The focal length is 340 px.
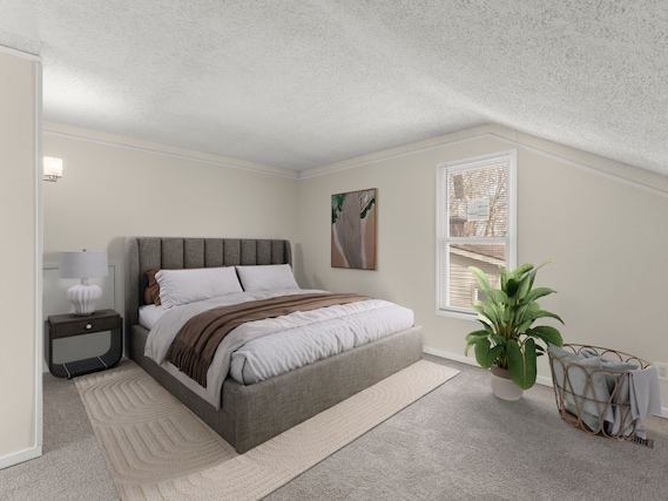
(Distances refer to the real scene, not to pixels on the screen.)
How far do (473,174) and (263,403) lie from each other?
9.64 feet

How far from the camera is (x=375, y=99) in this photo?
8.77 feet

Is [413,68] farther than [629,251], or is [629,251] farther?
[629,251]

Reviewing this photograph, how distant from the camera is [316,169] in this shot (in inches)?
198

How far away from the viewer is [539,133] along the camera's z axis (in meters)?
2.66

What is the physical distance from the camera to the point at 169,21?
173cm

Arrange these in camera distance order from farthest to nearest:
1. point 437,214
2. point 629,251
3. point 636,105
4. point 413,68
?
point 437,214 → point 629,251 → point 413,68 → point 636,105

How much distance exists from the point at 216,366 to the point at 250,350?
24cm

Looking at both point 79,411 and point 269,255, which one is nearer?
point 79,411

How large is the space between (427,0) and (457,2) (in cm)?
11

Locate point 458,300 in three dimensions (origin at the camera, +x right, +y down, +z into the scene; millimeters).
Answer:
(1330, 542, 3598)

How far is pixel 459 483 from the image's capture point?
173cm

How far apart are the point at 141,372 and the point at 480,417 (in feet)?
9.68

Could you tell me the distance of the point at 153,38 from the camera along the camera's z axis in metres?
1.88

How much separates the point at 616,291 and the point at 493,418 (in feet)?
4.59

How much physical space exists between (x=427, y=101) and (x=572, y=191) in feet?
4.72

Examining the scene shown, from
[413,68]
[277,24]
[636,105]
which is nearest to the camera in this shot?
[636,105]

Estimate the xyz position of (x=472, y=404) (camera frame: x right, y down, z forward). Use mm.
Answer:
(1063, 1183, 2583)

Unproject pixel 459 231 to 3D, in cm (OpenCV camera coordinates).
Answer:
(134, -20, 359)

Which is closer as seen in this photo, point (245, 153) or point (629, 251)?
point (629, 251)

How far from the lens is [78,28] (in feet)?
5.88

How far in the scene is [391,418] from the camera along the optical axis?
7.80 ft

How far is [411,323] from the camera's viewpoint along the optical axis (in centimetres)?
339
